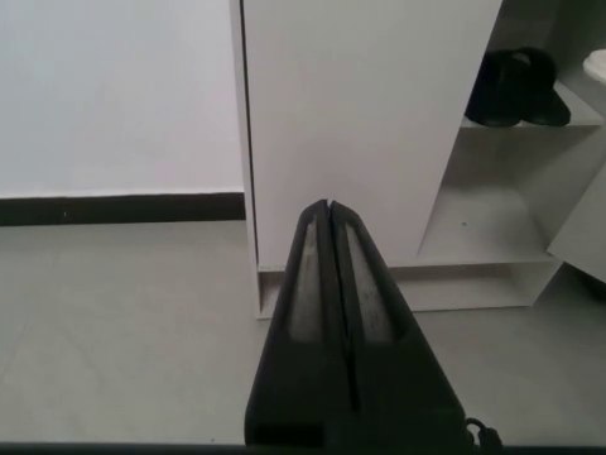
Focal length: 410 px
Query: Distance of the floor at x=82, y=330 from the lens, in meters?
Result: 0.769 metres
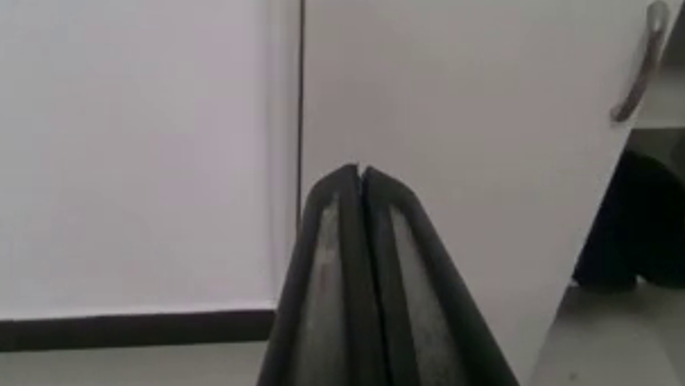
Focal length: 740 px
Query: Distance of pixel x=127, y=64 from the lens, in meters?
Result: 0.838 metres
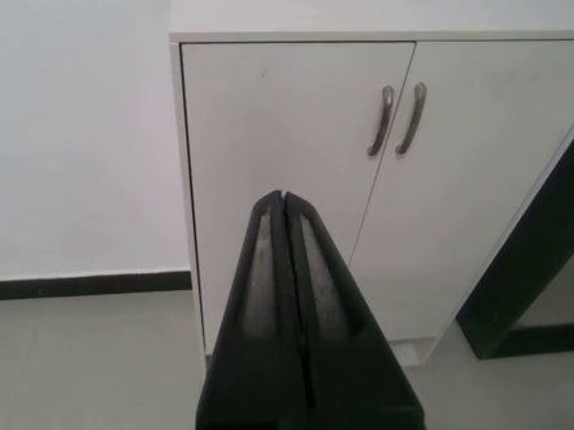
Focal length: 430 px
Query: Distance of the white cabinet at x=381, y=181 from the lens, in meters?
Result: 0.645 metres
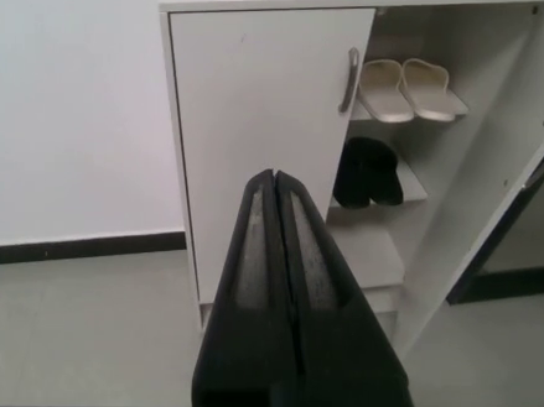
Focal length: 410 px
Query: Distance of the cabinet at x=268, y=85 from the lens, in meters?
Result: 0.573 metres
